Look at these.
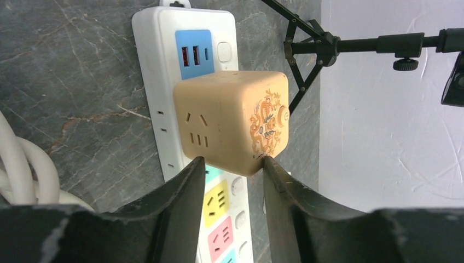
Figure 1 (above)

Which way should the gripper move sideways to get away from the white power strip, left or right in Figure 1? Right
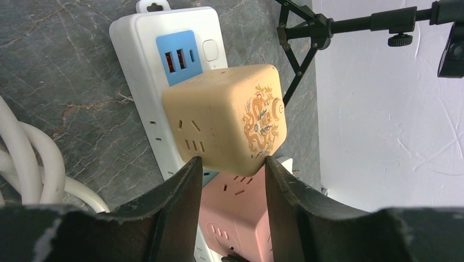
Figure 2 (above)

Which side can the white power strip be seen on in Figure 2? Left
